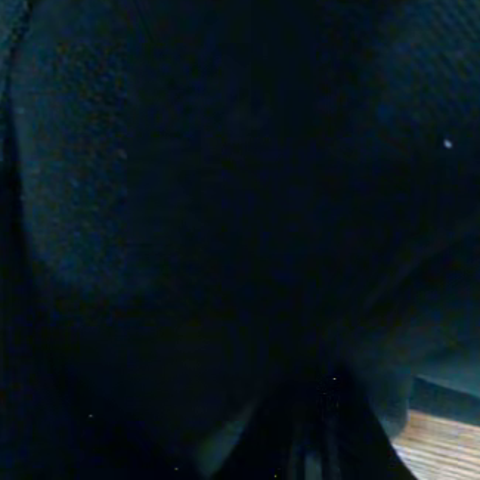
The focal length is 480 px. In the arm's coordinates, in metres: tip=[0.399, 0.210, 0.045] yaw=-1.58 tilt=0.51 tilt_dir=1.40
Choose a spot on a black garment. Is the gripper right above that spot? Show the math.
Black garment: at (390, 169)
Spot straight below the gripper: (358, 330)
Error right in the picture: about 0.003 m
Error up in the picture: about 0.038 m
Picture right, in the arm's axes = (cos(yaw), sin(yaw)) = (cos(-1.58), sin(-1.58)) = (-0.009, -1.000)
Picture up, in the arm's axes = (-sin(yaw), cos(yaw)) = (1.000, -0.009)
Move = error right * picture right + error up * picture up = 0.003 * (-0.009, -1.000) + 0.038 * (1.000, -0.009) = (0.038, -0.003) m
Goal = tip + move = (0.399, 0.210) + (0.038, -0.003) = (0.437, 0.207) m
Length of the move = sqrt(0.038^2 + (-0.003)^2) = 0.038 m
Lined up (within 0.02 m)? 0.038 >= 0.02, so no
